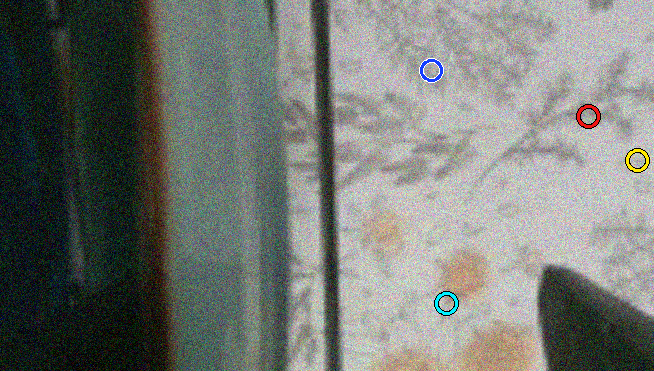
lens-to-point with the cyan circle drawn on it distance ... 0.295 meters
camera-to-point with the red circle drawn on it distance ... 0.294 meters
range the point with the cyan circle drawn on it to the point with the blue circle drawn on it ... 0.091 meters
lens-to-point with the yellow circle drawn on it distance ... 0.300 meters
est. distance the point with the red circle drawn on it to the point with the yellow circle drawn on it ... 0.029 meters
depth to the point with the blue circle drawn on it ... 0.281 meters
